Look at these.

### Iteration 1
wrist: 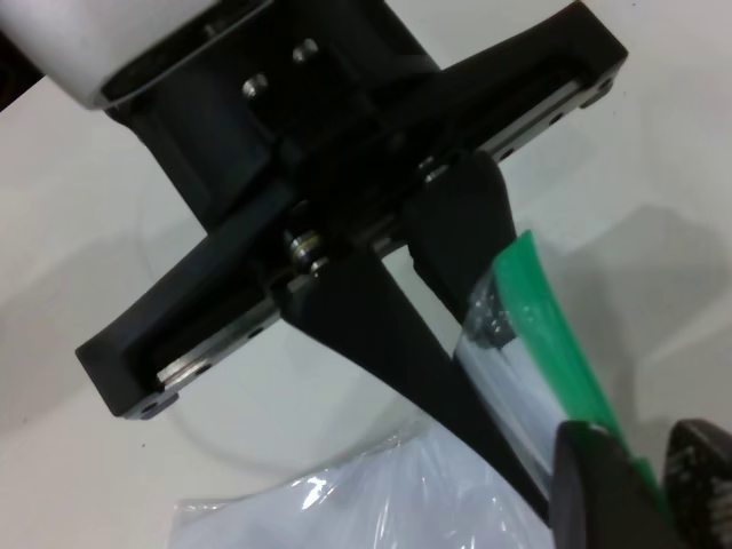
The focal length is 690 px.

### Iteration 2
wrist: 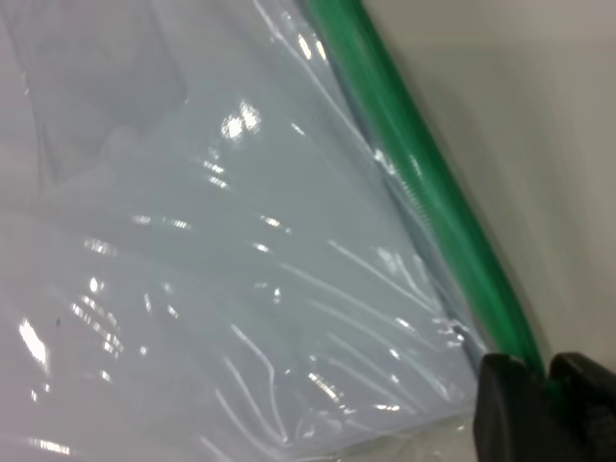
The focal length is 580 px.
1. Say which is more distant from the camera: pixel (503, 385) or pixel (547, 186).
That's pixel (547, 186).
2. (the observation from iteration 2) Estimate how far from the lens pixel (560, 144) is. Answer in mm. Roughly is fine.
It's about 157 mm away.
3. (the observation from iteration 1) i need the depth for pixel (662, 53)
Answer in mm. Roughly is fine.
The camera is 300 mm from pixel (662, 53).
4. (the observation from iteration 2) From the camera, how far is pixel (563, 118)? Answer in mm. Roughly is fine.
Roughly 159 mm from the viewpoint.
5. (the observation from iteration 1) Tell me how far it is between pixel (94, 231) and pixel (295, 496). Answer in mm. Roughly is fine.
Around 263 mm, point to point.
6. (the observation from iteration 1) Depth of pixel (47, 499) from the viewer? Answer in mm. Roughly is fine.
I'd estimate 335 mm.
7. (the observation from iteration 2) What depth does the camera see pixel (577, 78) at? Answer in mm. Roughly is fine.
The camera is 161 mm from pixel (577, 78).
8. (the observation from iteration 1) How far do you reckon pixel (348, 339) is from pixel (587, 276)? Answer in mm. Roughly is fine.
roughly 152 mm
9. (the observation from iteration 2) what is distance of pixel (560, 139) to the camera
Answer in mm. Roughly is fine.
Maybe 158 mm.
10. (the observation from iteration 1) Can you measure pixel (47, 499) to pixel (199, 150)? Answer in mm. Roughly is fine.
That's roughly 267 mm.
